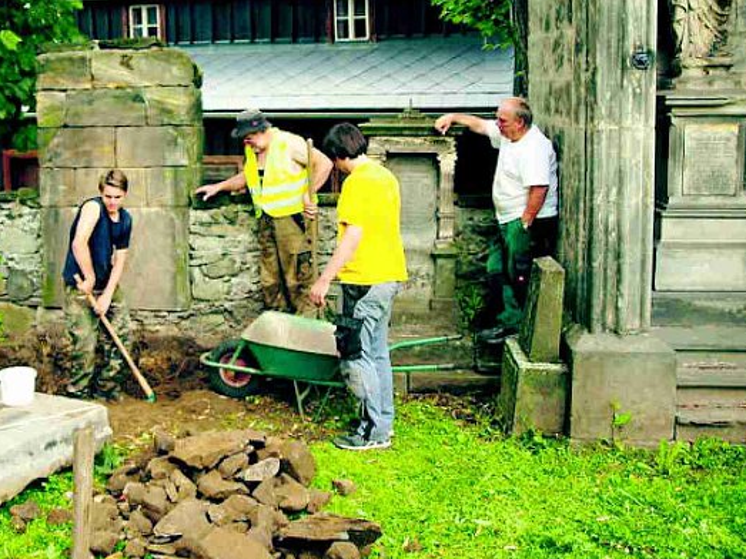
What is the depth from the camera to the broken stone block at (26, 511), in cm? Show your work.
Edges: (9, 510), (40, 510)
Physical span across the line of sight: about 16.9 cm
Span in the image = 40 - 9 = 31 px
Focal length: about 990 px
Depth = focal length * physical span / span in the image = 990 * 16.9 / 31 = 539.7 cm
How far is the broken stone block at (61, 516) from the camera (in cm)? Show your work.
Edges: (46, 517), (72, 516)
Physical span across the line of sight: about 14.0 cm
Span in the image = sqrt((72 - 46)^2 + (517 - 516)^2) = 26 px
Depth = focal length * physical span / span in the image = 990 * 14.0 / 26 = 533.1 cm
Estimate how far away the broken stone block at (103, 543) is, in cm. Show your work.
Edges: (90, 540), (119, 540)
Physical span across the line of sight: about 14.7 cm
Span in the image = 119 - 90 = 29 px
Depth = focal length * physical span / span in the image = 990 * 14.7 / 29 = 501.8 cm
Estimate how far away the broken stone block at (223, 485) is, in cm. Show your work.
Edges: (199, 492), (240, 482)
Physical span across the line of sight: about 22.8 cm
Span in the image = sqrt((240 - 199)^2 + (492 - 482)^2) = 42 px
Depth = focal length * physical span / span in the image = 990 * 22.8 / 42 = 537.4 cm
